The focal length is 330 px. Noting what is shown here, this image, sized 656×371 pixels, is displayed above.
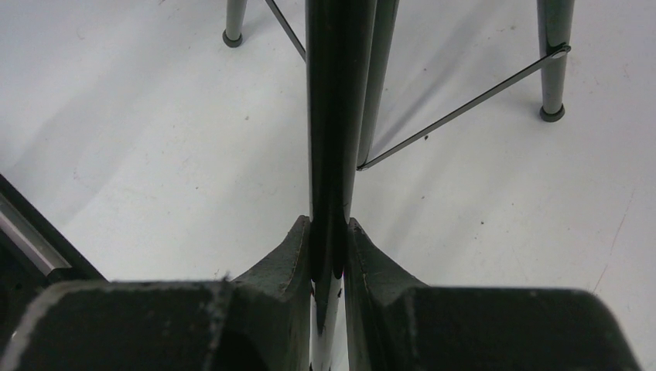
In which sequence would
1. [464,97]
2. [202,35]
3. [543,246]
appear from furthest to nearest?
[202,35], [464,97], [543,246]

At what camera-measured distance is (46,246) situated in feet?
1.006

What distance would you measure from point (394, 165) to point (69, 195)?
31.0 centimetres

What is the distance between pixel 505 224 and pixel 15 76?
0.506 meters

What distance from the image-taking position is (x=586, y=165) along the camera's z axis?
29.1 centimetres

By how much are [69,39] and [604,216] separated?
21.58 inches

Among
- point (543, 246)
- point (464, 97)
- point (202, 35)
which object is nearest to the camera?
point (543, 246)

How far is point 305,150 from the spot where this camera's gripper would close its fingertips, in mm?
170

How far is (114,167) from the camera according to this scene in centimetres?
31.8

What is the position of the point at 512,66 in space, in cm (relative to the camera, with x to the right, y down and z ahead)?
(17.3, -11.5, 31.4)

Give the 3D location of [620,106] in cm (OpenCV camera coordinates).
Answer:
(26.4, -7.4, 30.0)

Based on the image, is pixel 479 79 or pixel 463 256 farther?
pixel 479 79

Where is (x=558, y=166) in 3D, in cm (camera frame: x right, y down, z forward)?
(20.2, -1.8, 29.2)

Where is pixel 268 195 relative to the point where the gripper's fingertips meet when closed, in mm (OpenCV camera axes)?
(-56, -9, 154)

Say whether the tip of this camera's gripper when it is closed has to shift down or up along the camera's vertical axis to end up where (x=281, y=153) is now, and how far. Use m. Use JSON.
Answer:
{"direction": "up", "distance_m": 0.048}

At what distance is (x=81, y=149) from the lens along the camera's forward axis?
1.062 feet

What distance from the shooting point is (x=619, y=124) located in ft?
0.973

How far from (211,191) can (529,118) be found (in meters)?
0.300

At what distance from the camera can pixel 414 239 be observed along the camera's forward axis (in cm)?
28.8

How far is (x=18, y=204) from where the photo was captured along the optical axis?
0.317m

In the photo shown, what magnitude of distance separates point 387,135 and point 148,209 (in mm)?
233

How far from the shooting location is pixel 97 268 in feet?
0.981

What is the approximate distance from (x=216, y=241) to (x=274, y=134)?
0.111 metres

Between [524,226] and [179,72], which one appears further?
[179,72]

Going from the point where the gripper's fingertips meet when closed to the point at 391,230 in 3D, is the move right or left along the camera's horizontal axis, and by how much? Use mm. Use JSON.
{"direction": "right", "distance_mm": 53}

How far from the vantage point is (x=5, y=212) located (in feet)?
1.034
